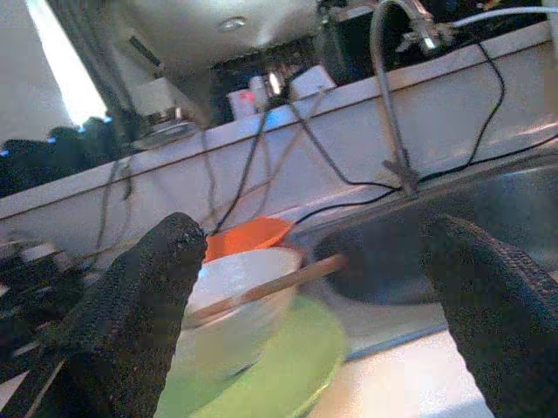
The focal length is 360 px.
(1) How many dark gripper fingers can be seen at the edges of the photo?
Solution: Two dark gripper fingers can be seen.
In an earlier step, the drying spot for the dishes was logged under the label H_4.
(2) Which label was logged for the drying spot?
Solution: The drying spot was logged under the label H_4.
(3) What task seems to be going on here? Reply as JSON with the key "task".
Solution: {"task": "handling dishes beside a kitchen sink"}
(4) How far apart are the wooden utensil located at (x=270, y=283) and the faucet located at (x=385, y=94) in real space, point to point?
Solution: 52.3 cm
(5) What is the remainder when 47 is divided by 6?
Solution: The remainder is 5.
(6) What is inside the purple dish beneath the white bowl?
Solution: The dish beneath the white bowl is light green, not purple.
